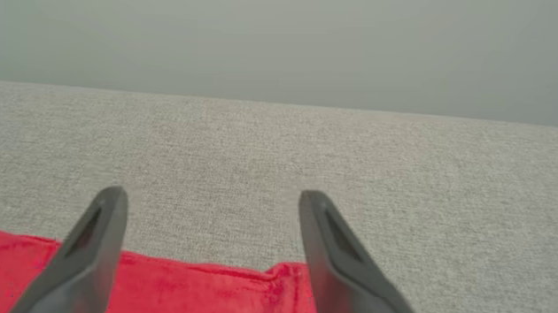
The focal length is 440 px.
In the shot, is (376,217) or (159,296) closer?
(159,296)

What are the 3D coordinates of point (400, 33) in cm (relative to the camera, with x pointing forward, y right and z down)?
(50.2, 12.8, -13.3)

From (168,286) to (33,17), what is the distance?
0.48 metres

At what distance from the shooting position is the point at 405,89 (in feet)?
1.78

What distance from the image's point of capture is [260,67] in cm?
53.2

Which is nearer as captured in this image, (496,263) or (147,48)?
(496,263)

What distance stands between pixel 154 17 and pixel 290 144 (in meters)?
0.30

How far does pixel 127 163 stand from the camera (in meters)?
0.26

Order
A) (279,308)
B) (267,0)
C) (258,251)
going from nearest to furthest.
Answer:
(279,308), (258,251), (267,0)

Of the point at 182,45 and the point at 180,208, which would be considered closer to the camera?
the point at 180,208

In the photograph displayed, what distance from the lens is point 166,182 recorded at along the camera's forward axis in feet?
0.81

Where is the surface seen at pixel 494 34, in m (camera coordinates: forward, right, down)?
(0.499, 0.220, -0.128)

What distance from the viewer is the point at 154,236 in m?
0.21

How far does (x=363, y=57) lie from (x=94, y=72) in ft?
1.11

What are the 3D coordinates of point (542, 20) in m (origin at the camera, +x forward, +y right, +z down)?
(0.489, 0.261, -0.137)

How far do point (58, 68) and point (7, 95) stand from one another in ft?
0.86

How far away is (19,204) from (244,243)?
0.404 ft

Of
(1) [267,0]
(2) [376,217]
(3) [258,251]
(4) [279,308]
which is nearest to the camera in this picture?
(4) [279,308]

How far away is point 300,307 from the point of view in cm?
17.7

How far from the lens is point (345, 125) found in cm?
33.4

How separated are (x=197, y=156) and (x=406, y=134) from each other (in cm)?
15.2

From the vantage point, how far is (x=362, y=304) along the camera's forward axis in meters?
0.09

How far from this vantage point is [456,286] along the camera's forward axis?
0.701 ft
